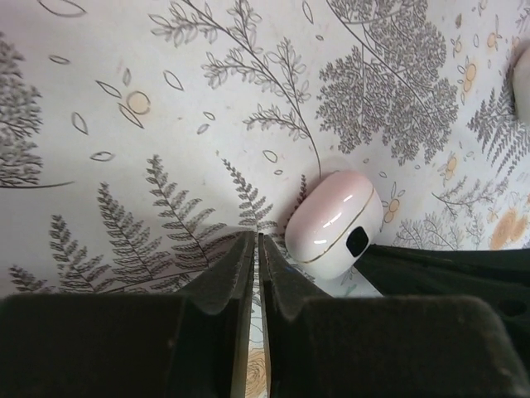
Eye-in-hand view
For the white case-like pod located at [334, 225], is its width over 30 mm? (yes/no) Yes.
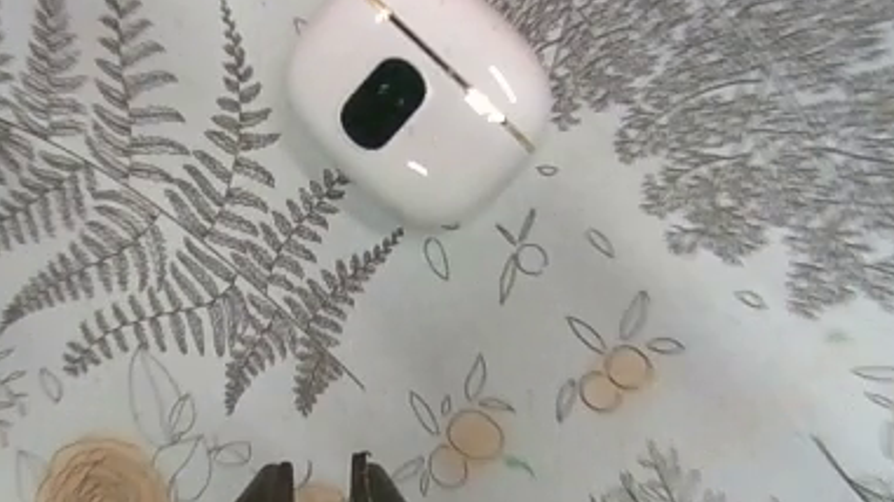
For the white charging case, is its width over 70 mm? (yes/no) No.
